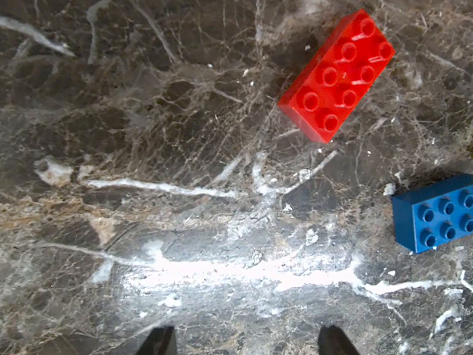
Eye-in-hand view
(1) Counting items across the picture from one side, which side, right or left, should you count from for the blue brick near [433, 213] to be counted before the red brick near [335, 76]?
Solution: right
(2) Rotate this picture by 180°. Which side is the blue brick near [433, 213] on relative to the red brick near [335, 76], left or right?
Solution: left
